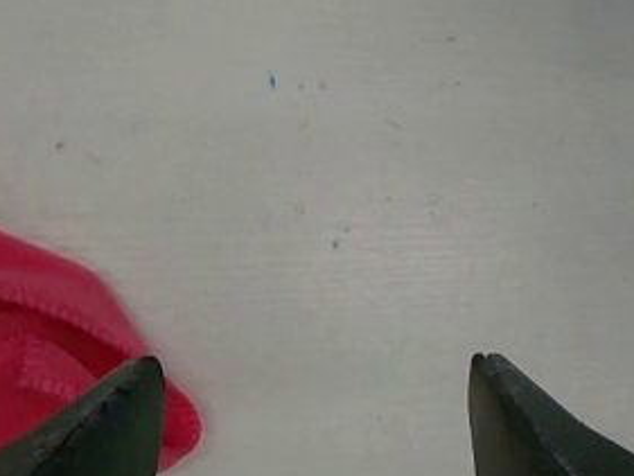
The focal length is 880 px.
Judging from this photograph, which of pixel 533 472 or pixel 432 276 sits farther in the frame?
pixel 432 276

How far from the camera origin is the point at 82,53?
31.4 centimetres

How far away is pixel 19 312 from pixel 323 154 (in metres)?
0.12

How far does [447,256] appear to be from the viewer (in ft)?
1.04

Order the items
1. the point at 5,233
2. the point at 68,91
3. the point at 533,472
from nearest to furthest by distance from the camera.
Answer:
the point at 533,472 < the point at 5,233 < the point at 68,91

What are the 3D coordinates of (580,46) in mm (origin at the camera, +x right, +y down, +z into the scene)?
(102, -74, 332)

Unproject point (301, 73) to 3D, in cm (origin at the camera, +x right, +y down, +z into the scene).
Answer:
(-0.5, -6.0, 32.0)

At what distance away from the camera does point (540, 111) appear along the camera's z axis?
32.7 cm

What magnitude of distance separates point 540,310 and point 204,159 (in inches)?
5.20

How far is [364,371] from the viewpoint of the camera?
1.008 ft

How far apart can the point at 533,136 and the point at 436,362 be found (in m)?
0.09

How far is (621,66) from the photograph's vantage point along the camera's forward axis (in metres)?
0.33

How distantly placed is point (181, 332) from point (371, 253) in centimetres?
7.1

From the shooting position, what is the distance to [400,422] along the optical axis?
306 mm

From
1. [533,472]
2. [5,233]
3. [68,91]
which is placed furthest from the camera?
[68,91]

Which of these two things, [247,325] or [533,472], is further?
[247,325]

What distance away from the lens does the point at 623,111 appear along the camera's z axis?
12.99 inches

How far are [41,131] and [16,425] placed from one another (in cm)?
10.1

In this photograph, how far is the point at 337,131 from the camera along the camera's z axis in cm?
31.8

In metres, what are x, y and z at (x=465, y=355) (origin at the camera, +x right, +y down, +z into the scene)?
(0.053, 0.041, 0.311)

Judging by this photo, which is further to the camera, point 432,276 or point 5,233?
point 432,276

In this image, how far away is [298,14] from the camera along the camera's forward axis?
0.32m
